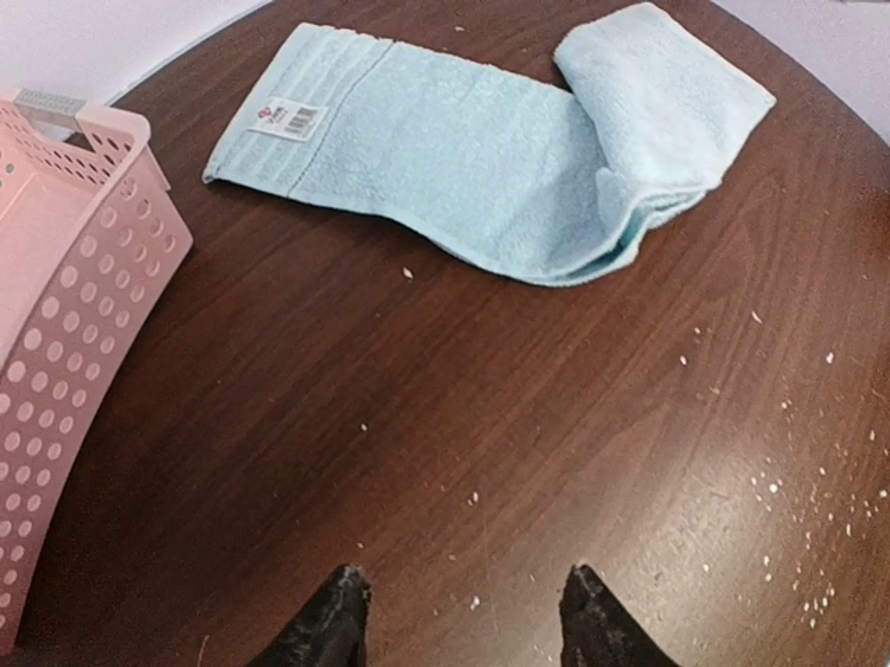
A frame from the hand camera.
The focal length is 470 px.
The remaining forward travel before the fingers are even with the pink perforated basket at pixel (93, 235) is 3.5 in.
Relative to where the gripper currently aims, the pink perforated basket lies 5.9 in left and 2.7 in up.
In the gripper's forward direction, the gap from the tips to the light blue towel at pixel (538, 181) measures 8.3 in.
In the wrist view, the vertical jog that puts the tool tip in line with the light blue towel is 2.7 in up.
